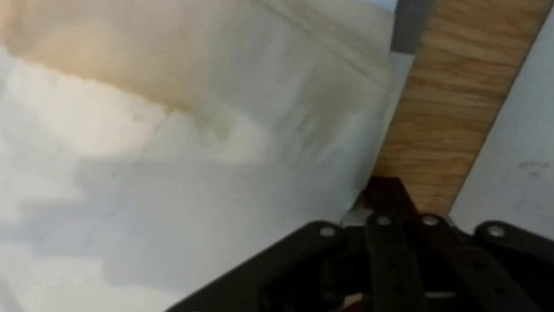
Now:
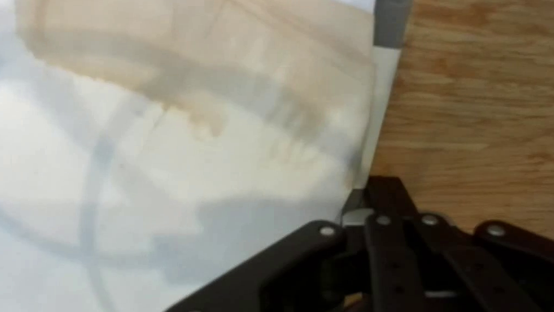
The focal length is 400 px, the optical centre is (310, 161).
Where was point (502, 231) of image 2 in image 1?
on the gripper
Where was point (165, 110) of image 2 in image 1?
moved
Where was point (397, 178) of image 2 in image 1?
on the gripper
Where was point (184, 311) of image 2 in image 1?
on the gripper
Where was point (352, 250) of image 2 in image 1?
on the gripper
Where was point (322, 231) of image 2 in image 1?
on the gripper
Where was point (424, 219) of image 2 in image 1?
on the gripper
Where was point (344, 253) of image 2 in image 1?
on the gripper
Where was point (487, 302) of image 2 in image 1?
on the gripper
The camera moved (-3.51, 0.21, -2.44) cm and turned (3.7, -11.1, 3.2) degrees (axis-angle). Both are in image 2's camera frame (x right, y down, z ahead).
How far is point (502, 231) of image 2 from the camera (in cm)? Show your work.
Match in image 1: it moves with the camera, so can't triangulate
Depth ≈ 11.9 cm
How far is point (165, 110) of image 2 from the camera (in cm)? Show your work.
Match in image 1: it moved, so can't triangulate
Depth ≈ 13.9 cm
